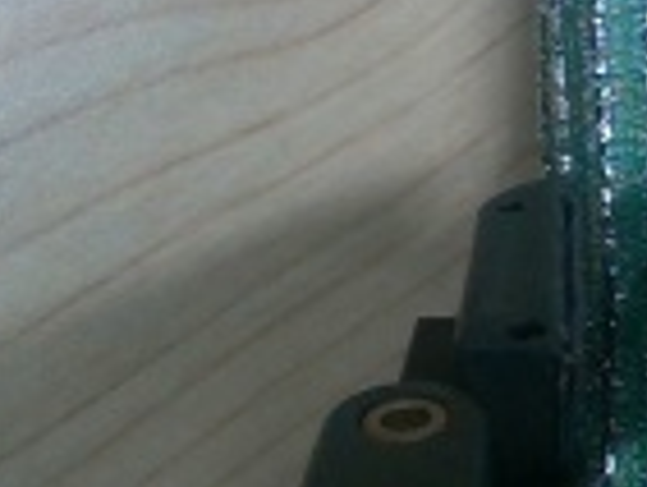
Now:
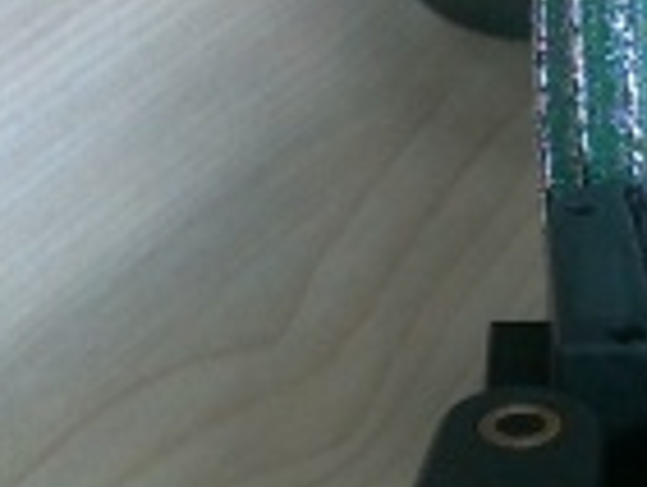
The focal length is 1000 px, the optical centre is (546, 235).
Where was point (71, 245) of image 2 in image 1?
out of view
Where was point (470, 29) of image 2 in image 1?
out of view
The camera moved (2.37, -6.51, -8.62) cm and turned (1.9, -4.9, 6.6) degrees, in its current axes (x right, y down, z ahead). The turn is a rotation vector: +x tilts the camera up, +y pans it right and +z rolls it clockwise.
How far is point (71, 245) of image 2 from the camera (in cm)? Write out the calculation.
Match in image 1: out of view, so can't triangulate
Depth by eye: about 20.0 cm
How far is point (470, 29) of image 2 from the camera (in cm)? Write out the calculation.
Match in image 1: out of view, so can't triangulate
Depth by eye: about 21.9 cm
